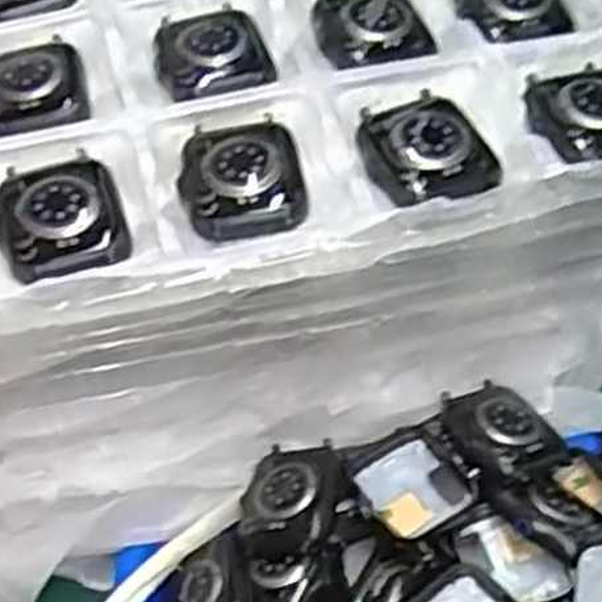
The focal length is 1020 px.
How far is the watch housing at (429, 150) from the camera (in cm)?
32.3
